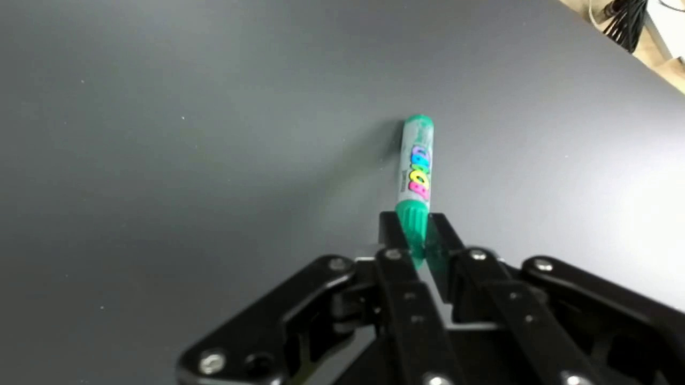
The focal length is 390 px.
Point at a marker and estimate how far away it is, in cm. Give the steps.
Location: (412, 209)
Endpoints: (398, 190), (430, 192)
Apparent size = √((430 - 398)² + (192 - 190)²) = 32 px
Real size ≈ 1.6 cm
Distance from the camera = focal length × real size / apparent size = 390 × 1.6 / 32 = 19.5 cm
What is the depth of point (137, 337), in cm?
24.9
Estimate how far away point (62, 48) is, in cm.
26.1
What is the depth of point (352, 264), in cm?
12.3
